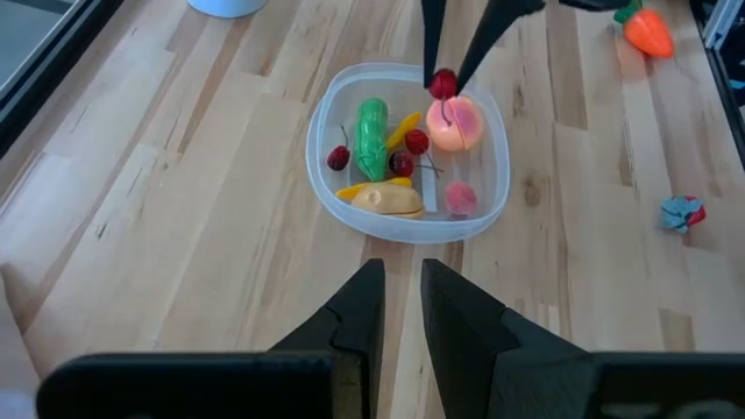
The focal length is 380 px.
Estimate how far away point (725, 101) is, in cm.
47.3
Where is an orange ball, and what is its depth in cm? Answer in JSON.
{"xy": [456, 127], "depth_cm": 33.6}
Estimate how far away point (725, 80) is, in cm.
48.7
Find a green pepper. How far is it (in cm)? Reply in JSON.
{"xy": [370, 153], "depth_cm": 32.7}
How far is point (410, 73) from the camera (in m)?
0.354
